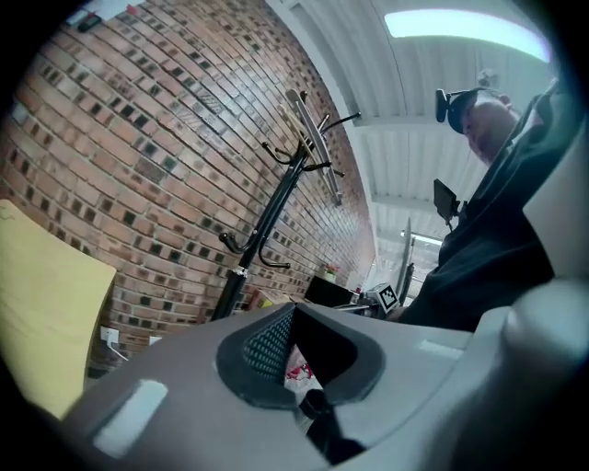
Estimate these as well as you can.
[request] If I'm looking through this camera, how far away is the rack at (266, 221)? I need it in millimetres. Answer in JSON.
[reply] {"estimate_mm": 404}
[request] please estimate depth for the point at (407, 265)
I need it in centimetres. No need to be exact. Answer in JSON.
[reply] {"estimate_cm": 79}
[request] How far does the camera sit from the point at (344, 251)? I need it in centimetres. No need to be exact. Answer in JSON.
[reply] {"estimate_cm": 181}
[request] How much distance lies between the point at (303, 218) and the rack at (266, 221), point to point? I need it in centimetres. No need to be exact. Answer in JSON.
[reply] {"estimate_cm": 62}
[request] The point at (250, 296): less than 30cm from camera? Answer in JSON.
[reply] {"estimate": false}
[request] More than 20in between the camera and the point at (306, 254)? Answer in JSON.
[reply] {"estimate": true}
